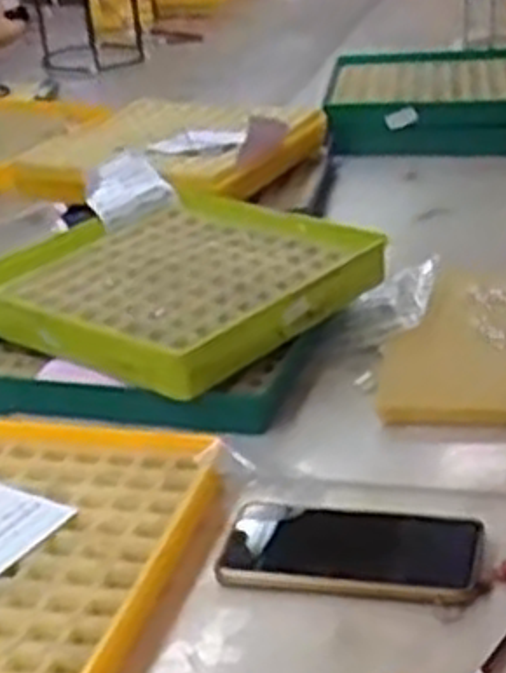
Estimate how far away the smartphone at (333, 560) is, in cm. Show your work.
Opposite edges: (222, 544), (484, 568)
True span parallel to the image plane: about 17.0 cm
Span in the image = sqrt((484 - 222)^2 + (568 - 544)^2) = 263 px
Focal length: about 1110 px
Depth = focal length * true span / span in the image = 1110 * 17.0 / 263 = 71.7 cm
